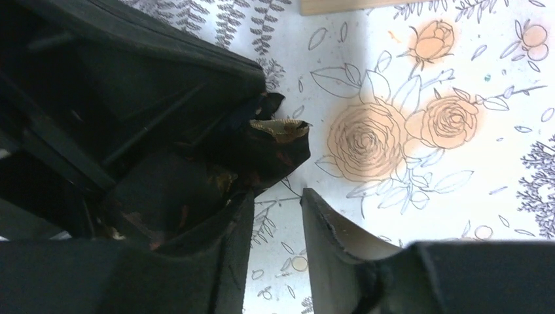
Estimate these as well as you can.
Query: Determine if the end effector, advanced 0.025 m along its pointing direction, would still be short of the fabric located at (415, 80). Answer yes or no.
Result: Yes.
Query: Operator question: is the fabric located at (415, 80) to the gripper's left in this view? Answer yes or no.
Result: No.
